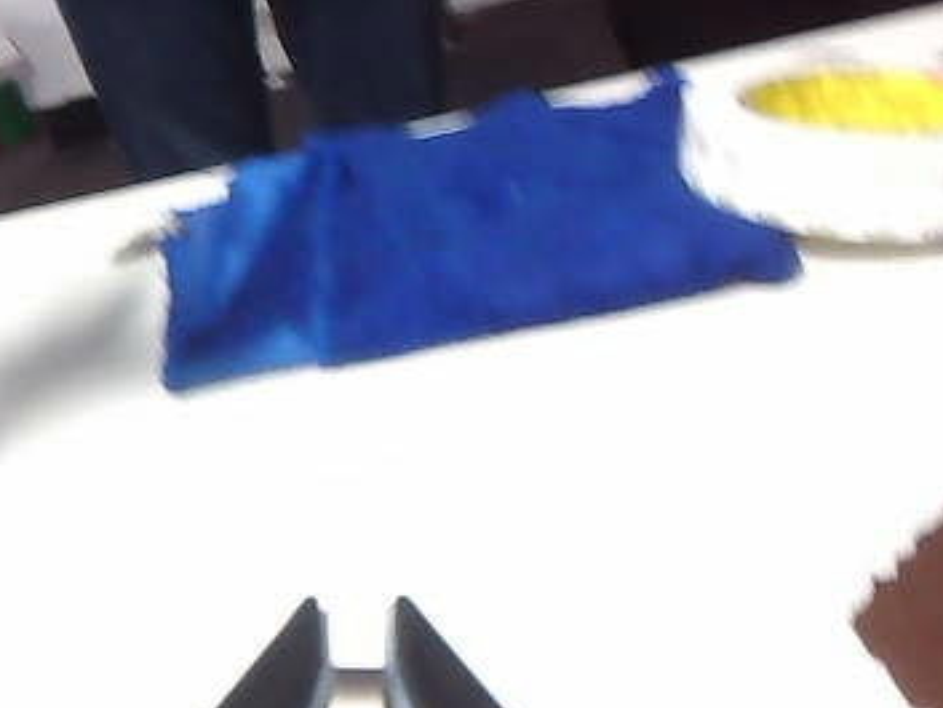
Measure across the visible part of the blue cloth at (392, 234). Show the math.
Real size ≈ 20.2 cm
Opposite edges: (169, 277), (683, 180)
Size in pixels = sqrt((683 - 169)^2 + (277 - 180)^2) = 523 px
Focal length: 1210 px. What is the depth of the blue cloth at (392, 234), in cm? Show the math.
Depth = focal length * real size / size in pixels = 1210 * 20.2 / 523 = 46.7 cm
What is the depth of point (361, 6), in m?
1.065
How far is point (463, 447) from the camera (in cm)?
33.5
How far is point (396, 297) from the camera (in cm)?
39.1
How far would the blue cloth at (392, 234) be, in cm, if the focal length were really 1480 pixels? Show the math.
Depth = focal length * real size / size in pixels = 1480 * 20.2 / 523 = 57.2 cm
